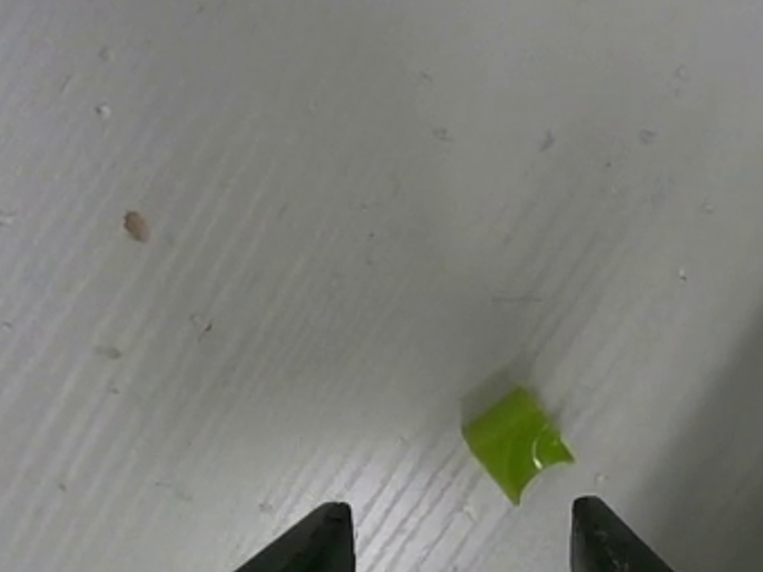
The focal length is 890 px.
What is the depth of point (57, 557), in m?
0.179
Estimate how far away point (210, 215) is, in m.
0.164
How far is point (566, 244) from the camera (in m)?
0.178
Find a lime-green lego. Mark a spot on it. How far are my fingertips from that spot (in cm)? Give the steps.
Where the fingertips would meet: pixel (461, 522), depth: about 14.9 cm
Lime-green lego: pixel (516, 440), depth: about 18.0 cm
Forward = object depth - fingertip depth = 18.0 - 14.9 = 3.1 cm
Right of the fingertips: about 1.0 cm
Down from the fingertips: about -1.3 cm
Total distance = sqrt(forward^2 + right^2 + down^2) = sqrt(3.1^2 + 1.0^2 + (-1.3)^2) = 3.5 cm
